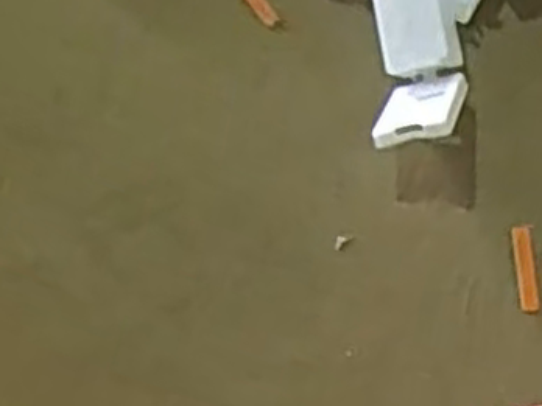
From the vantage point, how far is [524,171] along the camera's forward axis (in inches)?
10.84

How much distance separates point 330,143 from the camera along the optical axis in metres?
0.285

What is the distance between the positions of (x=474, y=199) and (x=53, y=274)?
106mm

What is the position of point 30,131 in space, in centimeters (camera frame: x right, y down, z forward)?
(-6.0, -1.8, 29.7)

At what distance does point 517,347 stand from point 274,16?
0.110 meters

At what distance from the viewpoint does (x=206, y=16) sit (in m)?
0.304

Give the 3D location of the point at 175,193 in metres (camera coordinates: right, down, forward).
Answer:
(-0.023, -0.002, 0.285)

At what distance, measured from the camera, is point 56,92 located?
0.982ft

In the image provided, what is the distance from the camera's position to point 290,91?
0.292 m

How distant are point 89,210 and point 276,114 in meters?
0.053

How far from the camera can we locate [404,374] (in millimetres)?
258

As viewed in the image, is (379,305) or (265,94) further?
(265,94)

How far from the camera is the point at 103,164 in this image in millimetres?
291

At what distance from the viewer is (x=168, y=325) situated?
0.897ft

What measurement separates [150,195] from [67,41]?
49 mm

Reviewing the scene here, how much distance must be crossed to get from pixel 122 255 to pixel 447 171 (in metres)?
0.084

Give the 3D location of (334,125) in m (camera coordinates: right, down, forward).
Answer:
(0.017, -0.020, 0.287)

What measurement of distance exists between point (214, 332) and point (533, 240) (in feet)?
0.270

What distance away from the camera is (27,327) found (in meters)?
0.277
